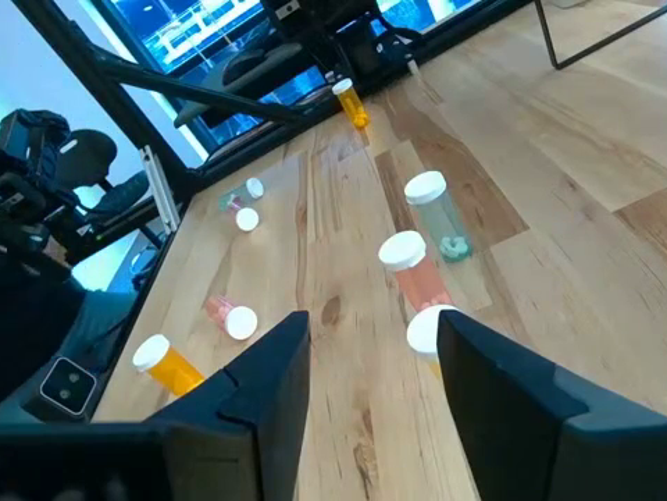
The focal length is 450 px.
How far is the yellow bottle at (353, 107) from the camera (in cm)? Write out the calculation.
Actual span ≈ 6.5 cm
Endpoints: (340, 81), (363, 127)
Span in pixels = √((363 − 340)² + (127 − 81)²) = 51 px
Distance from the camera = focal length × actual span ÷ span in pixels = 450 × 6.5 ÷ 51 = 57.4 cm
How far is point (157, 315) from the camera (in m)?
0.489
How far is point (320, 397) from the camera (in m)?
0.283
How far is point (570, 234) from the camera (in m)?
0.278
